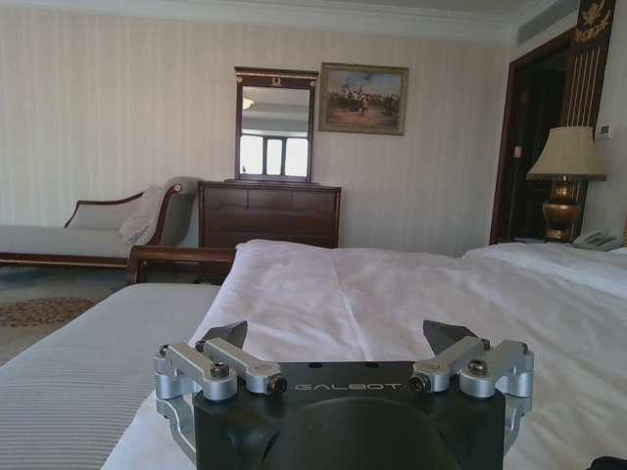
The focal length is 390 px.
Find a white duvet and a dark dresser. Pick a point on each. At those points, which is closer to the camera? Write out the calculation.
White duvet: at (314, 304), depth ≈ 86.9 cm
Dark dresser: at (240, 211), depth ≈ 310.9 cm
Comparison: 86.9 < 310.9
Closer: white duvet
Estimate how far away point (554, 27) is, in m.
2.94
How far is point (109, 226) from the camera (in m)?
3.31
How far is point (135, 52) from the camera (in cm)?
332.2
